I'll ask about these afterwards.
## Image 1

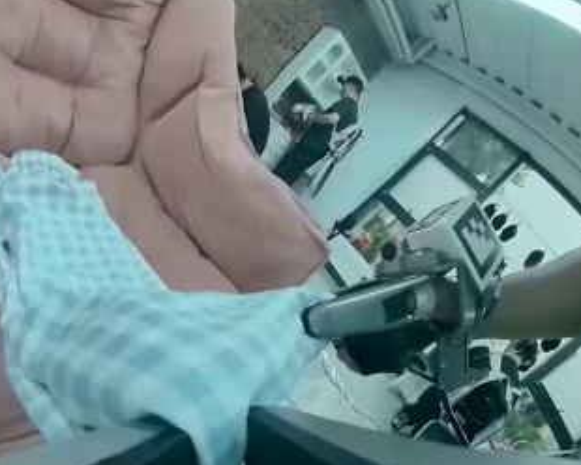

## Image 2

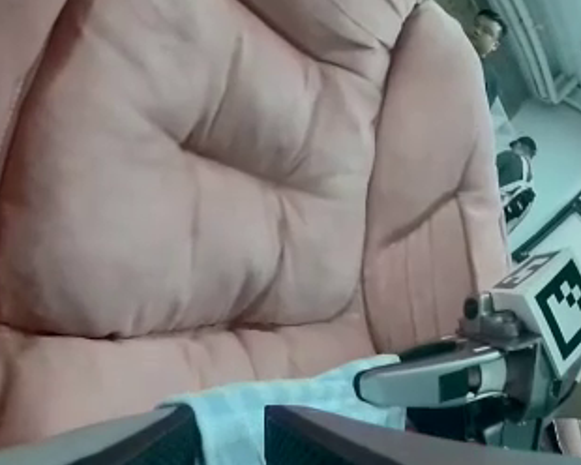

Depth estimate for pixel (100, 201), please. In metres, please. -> 0.134
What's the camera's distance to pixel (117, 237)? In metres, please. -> 0.144
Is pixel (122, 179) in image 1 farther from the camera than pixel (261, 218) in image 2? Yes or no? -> yes
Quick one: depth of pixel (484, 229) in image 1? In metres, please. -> 0.245
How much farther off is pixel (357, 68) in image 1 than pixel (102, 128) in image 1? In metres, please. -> 2.716
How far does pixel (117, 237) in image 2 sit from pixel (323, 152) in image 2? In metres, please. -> 0.221
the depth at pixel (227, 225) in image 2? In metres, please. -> 0.228
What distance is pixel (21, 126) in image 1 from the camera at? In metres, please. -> 0.291
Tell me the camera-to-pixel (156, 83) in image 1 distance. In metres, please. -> 0.487
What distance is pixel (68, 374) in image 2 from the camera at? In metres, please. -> 0.104
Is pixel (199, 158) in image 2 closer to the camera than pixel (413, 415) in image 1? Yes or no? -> yes
